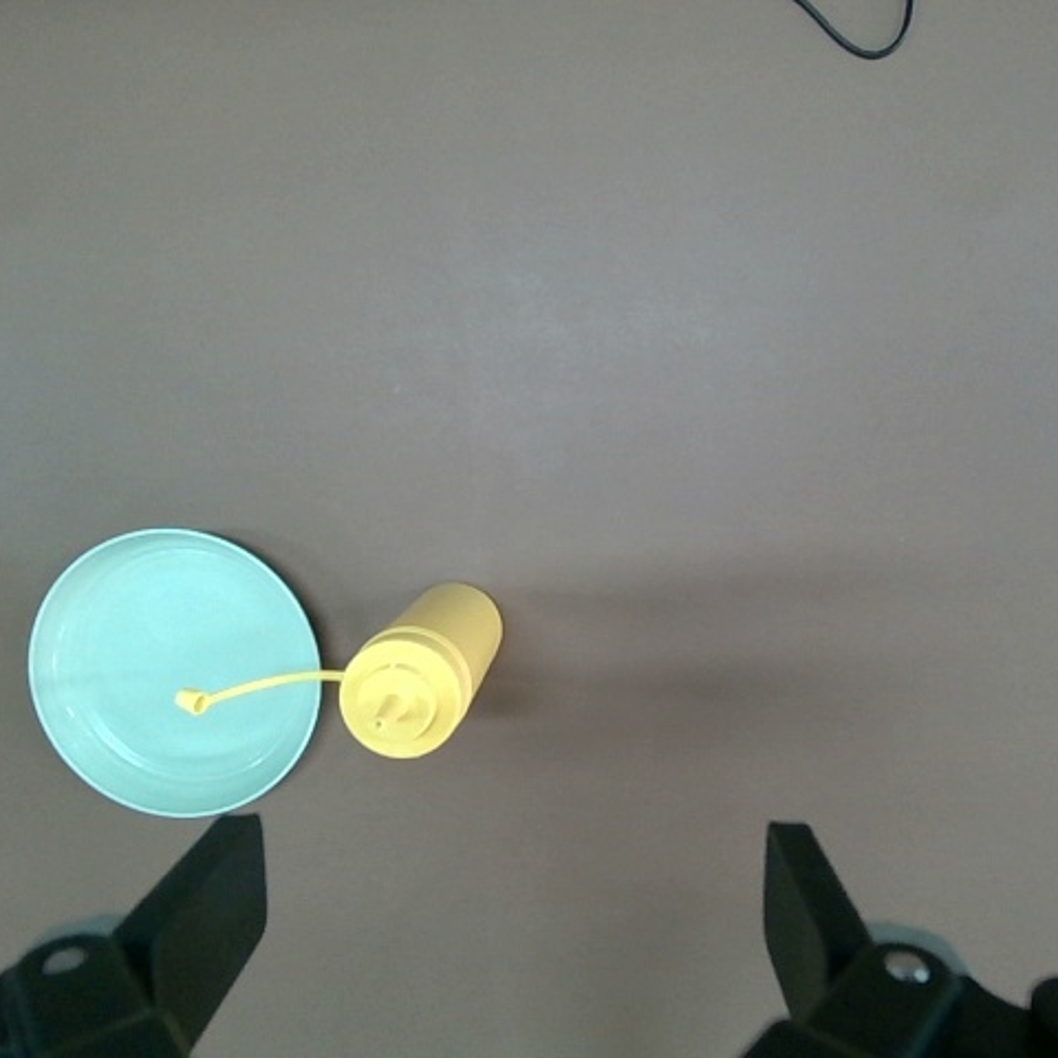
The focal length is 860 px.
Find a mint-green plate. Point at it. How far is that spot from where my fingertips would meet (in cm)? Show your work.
Where the fingertips would meet: pixel (522, 843), depth ~ 16.4 cm
Mint-green plate: pixel (164, 611), depth ~ 57.9 cm
Forward = object depth - fingertip depth = 57.9 - 16.4 = 41.5 cm
Right of the fingertips ~ -27.2 cm
Down from the fingertips ~ -0.6 cm
Distance = sqrt(forward**2 + right**2 + down**2) = sqrt(41.5**2 + (-27.2)**2 + (-0.6)**2) = 49.6 cm
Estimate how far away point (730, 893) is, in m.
0.598
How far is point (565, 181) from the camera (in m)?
0.551
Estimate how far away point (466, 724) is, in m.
0.589
